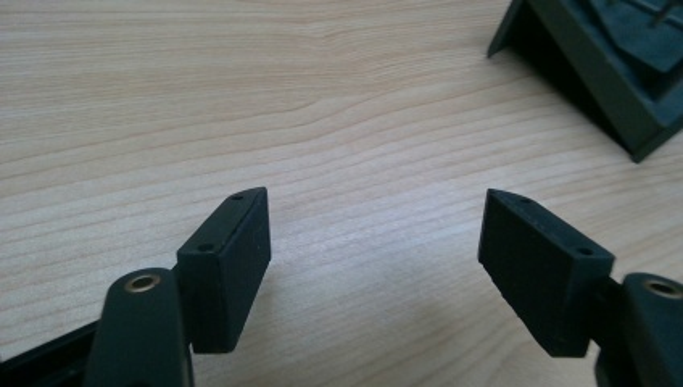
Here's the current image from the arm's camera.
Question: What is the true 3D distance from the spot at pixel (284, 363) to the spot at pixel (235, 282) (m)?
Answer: 0.046 m.

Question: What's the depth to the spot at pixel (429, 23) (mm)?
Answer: 214 mm.

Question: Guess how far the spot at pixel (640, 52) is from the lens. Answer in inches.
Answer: 6.2 in.

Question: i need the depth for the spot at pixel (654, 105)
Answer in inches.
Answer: 6.2 in.

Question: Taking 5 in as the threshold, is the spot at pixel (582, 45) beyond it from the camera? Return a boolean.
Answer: True

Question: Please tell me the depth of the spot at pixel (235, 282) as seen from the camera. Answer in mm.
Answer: 74 mm.

